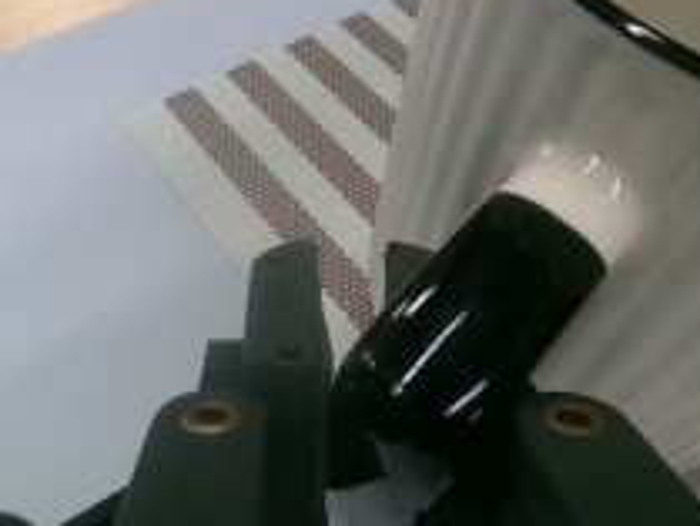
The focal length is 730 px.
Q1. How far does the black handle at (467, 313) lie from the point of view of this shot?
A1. Close to 7.2cm.

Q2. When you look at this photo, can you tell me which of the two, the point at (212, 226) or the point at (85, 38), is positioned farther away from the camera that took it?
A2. The farther one is the point at (85, 38).

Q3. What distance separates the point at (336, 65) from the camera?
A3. Its depth is about 23.7cm.

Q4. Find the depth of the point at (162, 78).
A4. Around 22.8cm.

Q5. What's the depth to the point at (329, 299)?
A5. About 18.6cm from the camera.

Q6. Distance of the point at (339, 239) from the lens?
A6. Roughly 19.7cm from the viewpoint.

